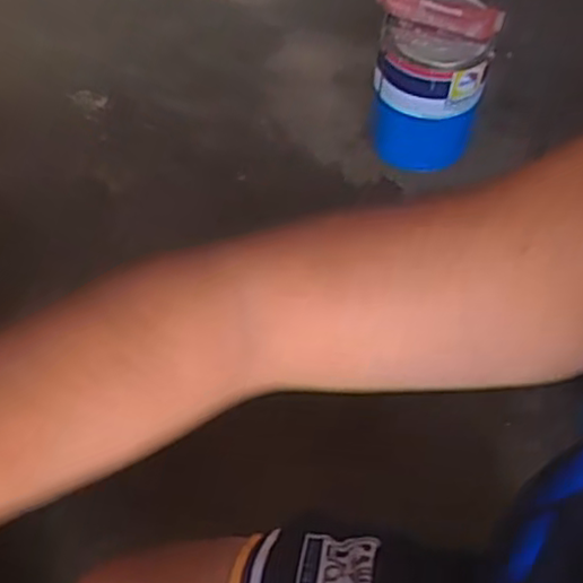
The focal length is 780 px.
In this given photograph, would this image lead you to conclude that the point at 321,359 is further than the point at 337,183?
No

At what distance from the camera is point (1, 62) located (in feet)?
4.611

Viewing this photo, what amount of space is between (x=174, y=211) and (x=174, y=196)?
2.8 centimetres

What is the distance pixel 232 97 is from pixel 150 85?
160 mm

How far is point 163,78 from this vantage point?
1304 mm

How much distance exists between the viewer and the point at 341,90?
3.998 feet

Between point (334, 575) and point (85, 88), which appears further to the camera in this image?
point (85, 88)

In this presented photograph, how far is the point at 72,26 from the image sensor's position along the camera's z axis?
1.433 meters

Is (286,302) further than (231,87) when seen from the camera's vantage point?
No

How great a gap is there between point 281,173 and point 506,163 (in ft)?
1.111

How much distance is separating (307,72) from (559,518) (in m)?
1.028

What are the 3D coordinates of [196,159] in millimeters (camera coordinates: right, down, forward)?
(-152, -210, 1245)

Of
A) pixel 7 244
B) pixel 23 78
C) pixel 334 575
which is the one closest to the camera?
pixel 334 575

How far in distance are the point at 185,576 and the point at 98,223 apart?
72.6 centimetres

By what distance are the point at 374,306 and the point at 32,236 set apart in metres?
1.005

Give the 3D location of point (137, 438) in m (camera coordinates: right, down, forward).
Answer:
(-0.063, 0.060, 0.319)

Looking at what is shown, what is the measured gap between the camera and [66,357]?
286 millimetres

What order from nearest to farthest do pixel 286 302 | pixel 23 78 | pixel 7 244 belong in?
pixel 286 302 → pixel 7 244 → pixel 23 78

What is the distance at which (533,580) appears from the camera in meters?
0.332

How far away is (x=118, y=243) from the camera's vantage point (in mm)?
1255

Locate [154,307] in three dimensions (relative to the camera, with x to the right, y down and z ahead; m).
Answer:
(-0.056, 0.007, 0.318)

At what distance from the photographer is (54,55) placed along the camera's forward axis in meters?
1.413

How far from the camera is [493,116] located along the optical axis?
1161 millimetres
